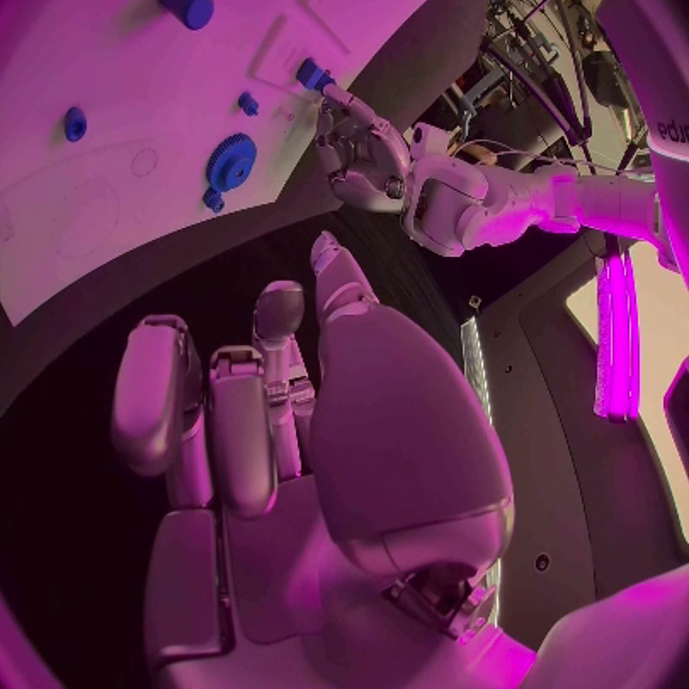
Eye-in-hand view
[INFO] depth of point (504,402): 5.0 feet.
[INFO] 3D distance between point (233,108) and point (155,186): 0.3 feet.
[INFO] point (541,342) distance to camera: 5.2 feet.
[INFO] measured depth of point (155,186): 0.5 feet.
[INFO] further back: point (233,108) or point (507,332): Point (507,332).
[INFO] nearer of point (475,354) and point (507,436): Point (507,436).
